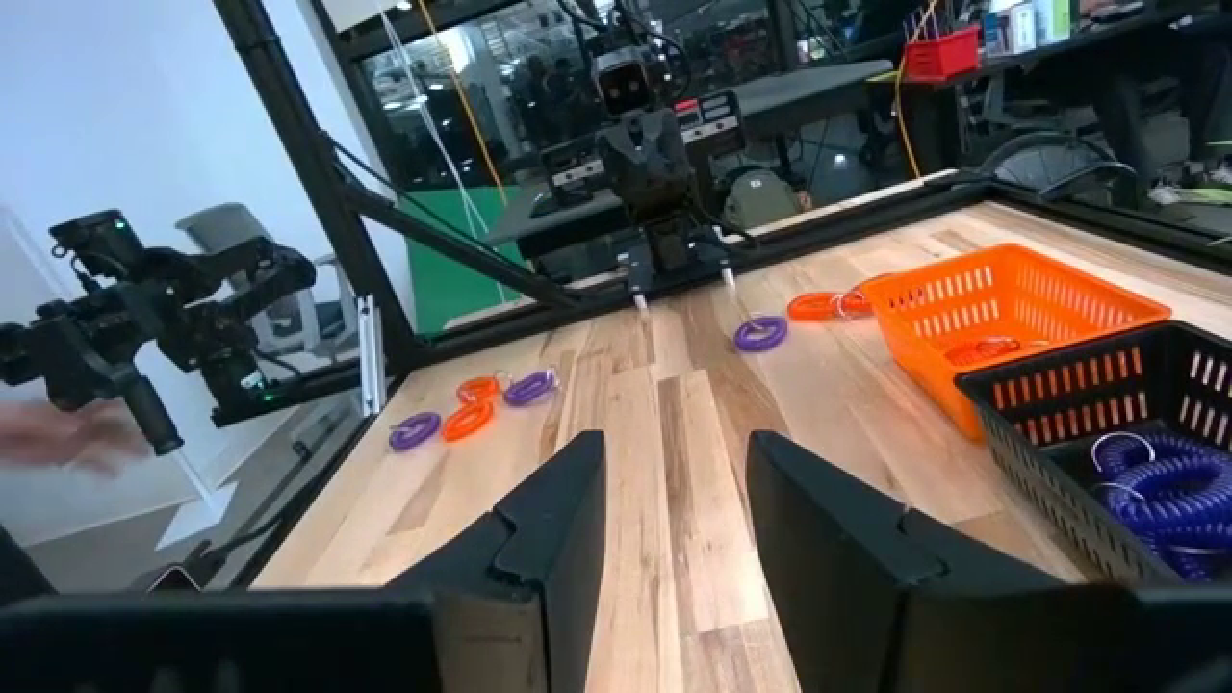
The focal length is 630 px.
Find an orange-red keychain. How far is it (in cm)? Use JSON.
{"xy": [472, 416], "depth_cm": 58.9}
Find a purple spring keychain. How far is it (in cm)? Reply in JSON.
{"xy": [416, 430], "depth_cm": 59.7}
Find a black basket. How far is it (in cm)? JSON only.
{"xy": [1140, 382], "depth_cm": 31.2}
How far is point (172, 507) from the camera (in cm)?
279.4
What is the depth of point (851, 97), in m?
1.175
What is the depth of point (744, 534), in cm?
34.4
